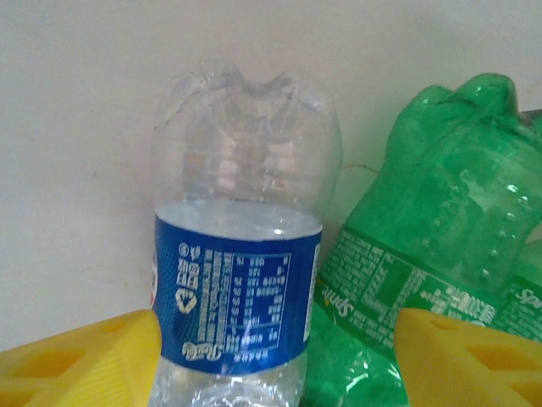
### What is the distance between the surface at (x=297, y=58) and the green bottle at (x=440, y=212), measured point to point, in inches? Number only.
3.4

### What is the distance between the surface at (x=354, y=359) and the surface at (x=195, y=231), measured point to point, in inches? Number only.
2.7

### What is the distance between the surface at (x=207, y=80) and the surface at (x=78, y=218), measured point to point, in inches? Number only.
3.1

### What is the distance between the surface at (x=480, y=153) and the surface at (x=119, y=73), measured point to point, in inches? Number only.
5.4

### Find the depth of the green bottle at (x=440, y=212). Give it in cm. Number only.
10.8

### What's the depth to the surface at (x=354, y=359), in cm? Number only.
11.1

